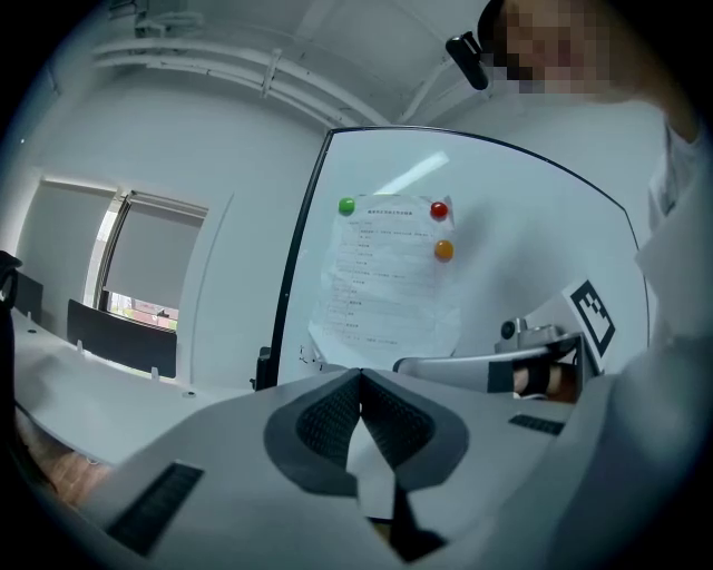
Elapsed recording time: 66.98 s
which is deeper pixel (338, 296) or pixel (272, 306) Answer: Pixel (272, 306).
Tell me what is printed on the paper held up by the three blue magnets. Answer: The magnets aren't blue; they are green, red and orange, and the paper's small printed text is too blurry to read.
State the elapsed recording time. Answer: 66.98 s
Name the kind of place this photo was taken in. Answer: An office-like indoor room
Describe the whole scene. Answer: A wide, fisheye view shows a pale room with a large board that has a creased sheet of printed paper held up by round colored magnets. A gripper with dark, textured fingers is in the foreground, and a person in light clothing with a blurred face is at the right. On the left are a long white desk with dark panels and a window with its shade mostly lowered.
Is pixel (383, 387) or is the whiteboard at pixel (501, 224) the farther one from the camera? Answer: The whiteboard at pixel (501, 224).
In this picture, how far from the camera is pixel (289, 234) in millimeters? Answer: Approx. 1015 mm.
How much distance separates the camera from pixel (476, 344) in millimeters? Answer: Approx. 209 mm.
